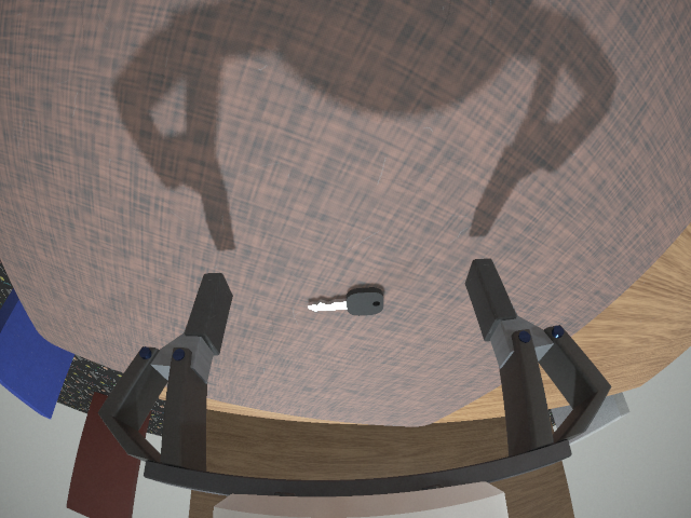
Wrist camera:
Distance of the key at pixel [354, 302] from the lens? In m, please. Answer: 0.16 meters.
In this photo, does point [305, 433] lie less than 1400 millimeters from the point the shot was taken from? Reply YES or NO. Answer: YES.
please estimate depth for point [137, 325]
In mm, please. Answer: 177 millimeters.
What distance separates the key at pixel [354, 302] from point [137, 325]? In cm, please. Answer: 15 centimeters.
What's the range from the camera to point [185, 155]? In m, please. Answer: 0.10 meters.
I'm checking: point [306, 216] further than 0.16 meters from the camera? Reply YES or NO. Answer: NO.
